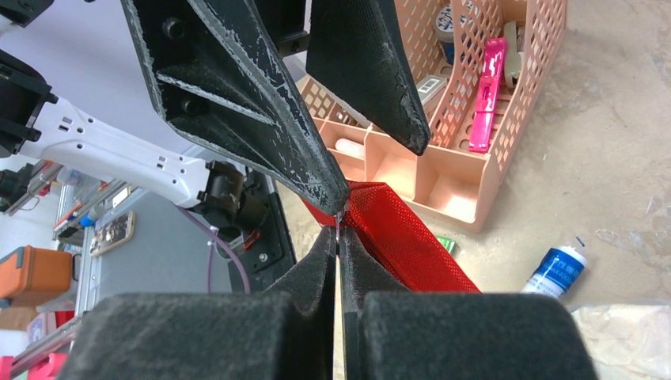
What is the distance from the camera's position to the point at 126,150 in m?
0.419

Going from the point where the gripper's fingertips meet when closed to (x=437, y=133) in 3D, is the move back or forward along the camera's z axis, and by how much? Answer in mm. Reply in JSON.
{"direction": "forward", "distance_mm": 296}

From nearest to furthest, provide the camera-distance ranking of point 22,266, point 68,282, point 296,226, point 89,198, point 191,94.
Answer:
point 191,94 → point 296,226 → point 89,198 → point 22,266 → point 68,282

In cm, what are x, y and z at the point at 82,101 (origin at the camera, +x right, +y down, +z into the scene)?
(-50.0, -18.1, 65.5)

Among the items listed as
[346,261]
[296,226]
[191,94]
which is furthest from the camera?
[296,226]

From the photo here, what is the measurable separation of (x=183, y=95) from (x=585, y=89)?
486 mm

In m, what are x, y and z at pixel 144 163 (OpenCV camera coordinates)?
(-0.250, -0.041, 0.432)

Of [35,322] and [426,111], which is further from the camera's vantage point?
[35,322]

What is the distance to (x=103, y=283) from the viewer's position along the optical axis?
0.781m

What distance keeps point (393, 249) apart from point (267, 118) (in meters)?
0.070

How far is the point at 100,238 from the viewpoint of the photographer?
0.838 metres

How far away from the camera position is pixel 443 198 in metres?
0.465

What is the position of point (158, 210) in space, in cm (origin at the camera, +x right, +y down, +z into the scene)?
(-41.8, 3.5, 78.0)

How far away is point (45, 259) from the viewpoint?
45.99 inches

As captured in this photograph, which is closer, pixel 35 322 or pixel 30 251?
pixel 30 251

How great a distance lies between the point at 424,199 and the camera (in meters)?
0.467

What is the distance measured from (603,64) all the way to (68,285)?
1593mm

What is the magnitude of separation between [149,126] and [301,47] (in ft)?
2.306

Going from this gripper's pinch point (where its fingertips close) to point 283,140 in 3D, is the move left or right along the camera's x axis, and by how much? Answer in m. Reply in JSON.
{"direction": "left", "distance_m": 0.018}

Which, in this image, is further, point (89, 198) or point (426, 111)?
point (89, 198)

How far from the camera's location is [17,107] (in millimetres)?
346

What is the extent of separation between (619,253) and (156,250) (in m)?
0.784

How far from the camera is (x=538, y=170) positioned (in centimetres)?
42.4

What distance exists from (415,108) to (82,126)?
1.352 ft

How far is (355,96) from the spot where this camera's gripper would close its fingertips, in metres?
0.061

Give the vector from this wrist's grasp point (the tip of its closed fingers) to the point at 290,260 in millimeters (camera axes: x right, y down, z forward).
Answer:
(-82, 88, 402)

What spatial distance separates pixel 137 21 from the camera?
0.108 m
